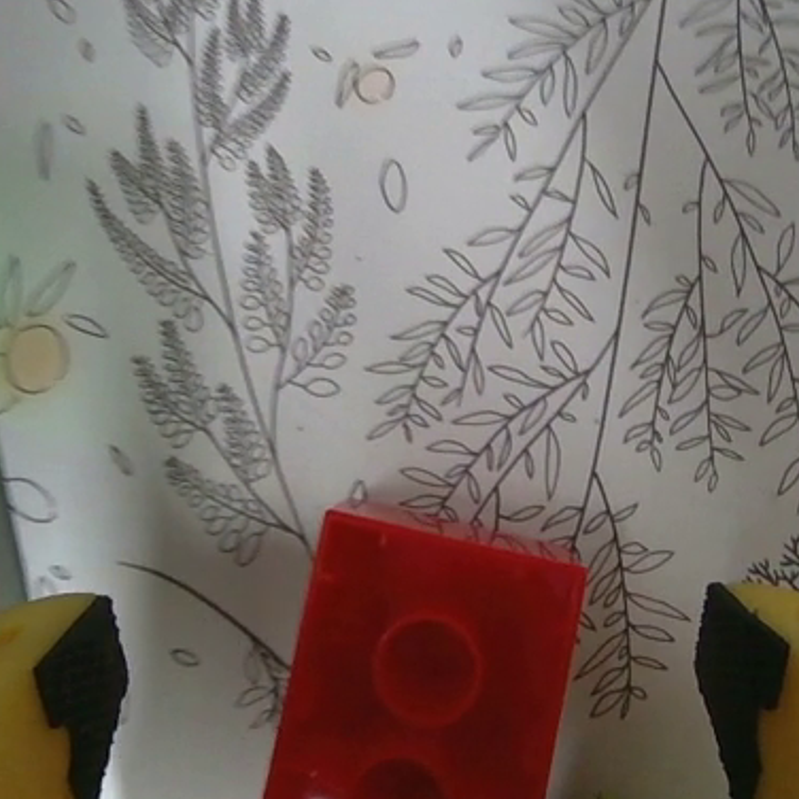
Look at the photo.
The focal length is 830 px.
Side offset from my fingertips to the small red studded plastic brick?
0.2 cm to the right
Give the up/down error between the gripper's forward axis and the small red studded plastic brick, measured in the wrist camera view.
1.0 cm down
